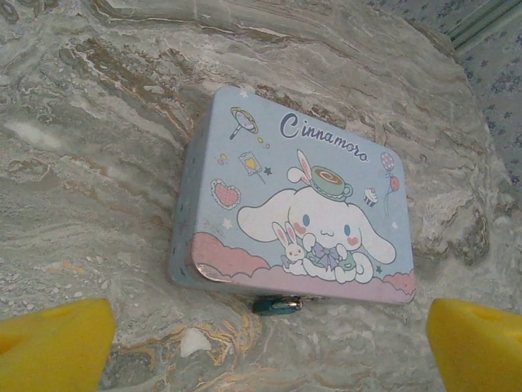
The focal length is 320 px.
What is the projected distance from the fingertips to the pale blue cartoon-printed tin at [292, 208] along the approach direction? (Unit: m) 0.115
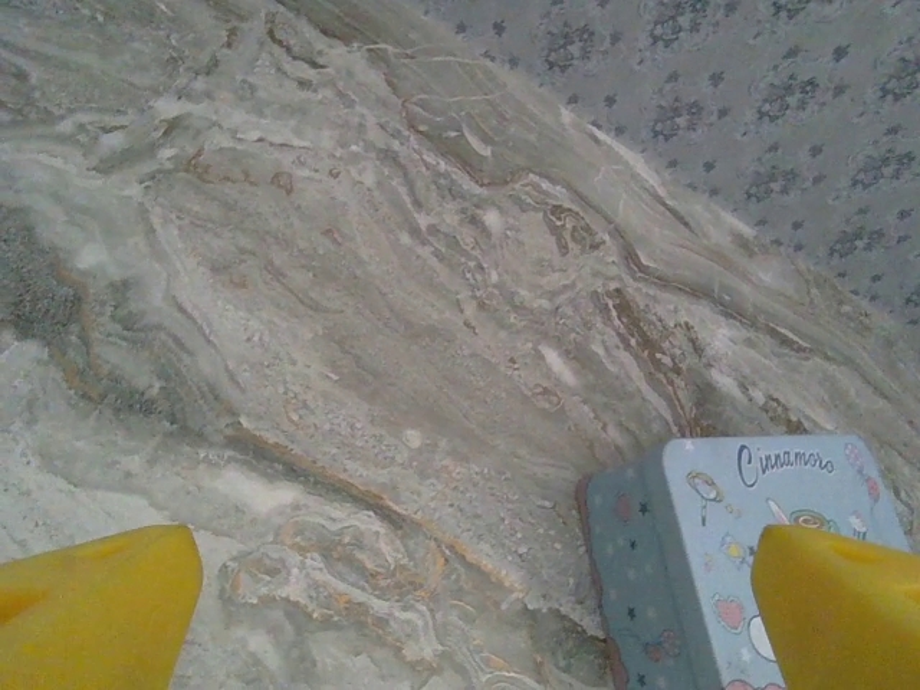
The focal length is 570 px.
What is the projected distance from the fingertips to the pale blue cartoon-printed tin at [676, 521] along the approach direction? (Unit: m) 0.130
